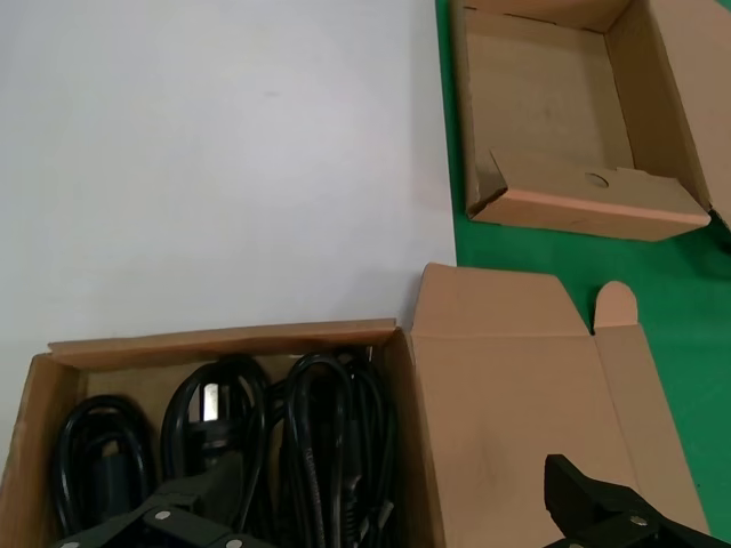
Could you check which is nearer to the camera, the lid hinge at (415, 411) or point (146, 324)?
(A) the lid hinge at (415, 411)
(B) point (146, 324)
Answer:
(A) the lid hinge at (415, 411)
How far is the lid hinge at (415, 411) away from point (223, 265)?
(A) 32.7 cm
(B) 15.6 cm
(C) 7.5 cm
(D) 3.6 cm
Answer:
(B) 15.6 cm
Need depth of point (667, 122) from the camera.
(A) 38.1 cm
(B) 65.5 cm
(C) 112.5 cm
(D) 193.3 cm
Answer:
(A) 38.1 cm
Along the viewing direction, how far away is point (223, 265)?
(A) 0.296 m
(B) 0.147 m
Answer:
(A) 0.296 m
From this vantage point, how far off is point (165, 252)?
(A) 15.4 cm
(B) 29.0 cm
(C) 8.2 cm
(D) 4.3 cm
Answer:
(B) 29.0 cm
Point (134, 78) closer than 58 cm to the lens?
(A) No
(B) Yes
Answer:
(B) Yes
